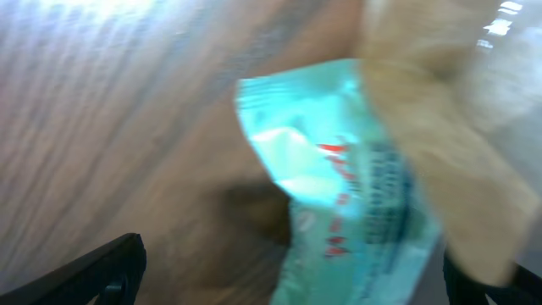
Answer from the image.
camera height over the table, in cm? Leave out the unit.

11.3

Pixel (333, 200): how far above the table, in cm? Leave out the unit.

4.4

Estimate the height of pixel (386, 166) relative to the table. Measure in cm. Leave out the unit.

4.2

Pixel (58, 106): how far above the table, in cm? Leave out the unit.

0.0

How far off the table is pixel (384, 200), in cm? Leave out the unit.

4.5

